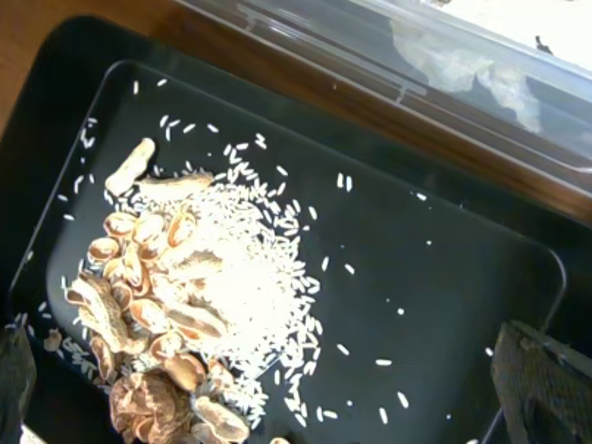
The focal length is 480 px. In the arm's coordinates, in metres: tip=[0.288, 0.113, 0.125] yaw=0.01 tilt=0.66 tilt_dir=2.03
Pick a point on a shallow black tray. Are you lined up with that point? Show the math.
Shallow black tray: pixel (466, 258)
Going straight down, the gripper lands at: (354, 291)
Gap right in the image ≈ 0.048 m
Gap up in the image ≈ 0.017 m
Image right, in the arm's axes = (cos(yaw), sin(yaw)) = (cos(0.01), sin(0.01)) = (1.000, 0.010)
Image up, in the arm's axes = (-sin(yaw), cos(yaw)) = (-0.010, 1.000)
Move = gap right · image right + gap up · image up = 0.048 · (1.000, 0.010) + 0.017 · (-0.010, 1.000) = (0.048, 0.017) m
Goal = tip + move = (0.288, 0.113) + (0.048, 0.017) = (0.336, 0.130) m
Distance to move = √(0.048² + 0.017²) = 0.051 m
Lined up (within 0.02 m)? 0.051 ≥ 0.02, so no
